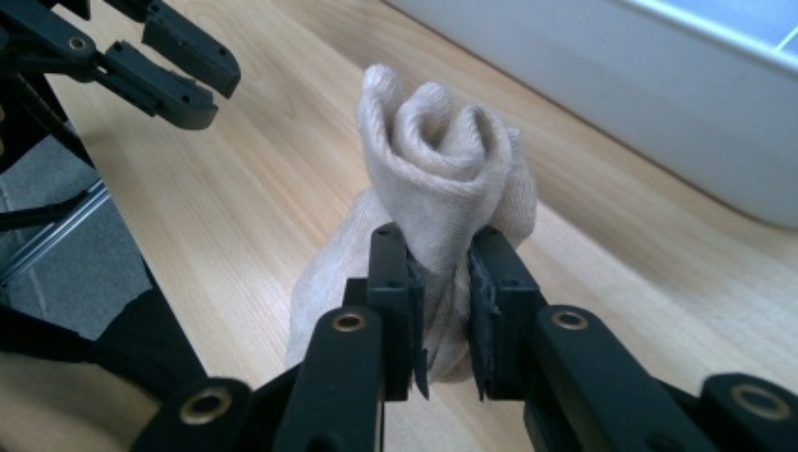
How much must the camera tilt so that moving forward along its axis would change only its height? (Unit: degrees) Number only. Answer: 27
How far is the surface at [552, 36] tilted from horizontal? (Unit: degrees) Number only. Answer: 83
